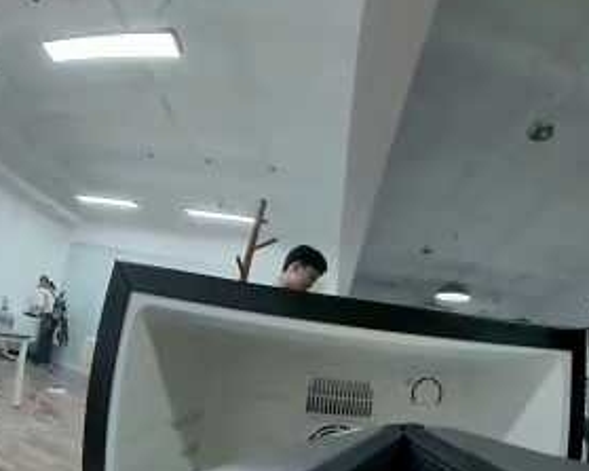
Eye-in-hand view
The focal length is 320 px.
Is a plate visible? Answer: No.
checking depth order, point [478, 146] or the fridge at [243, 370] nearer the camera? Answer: The fridge at [243, 370].
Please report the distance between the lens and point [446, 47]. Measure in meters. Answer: 2.11 metres.
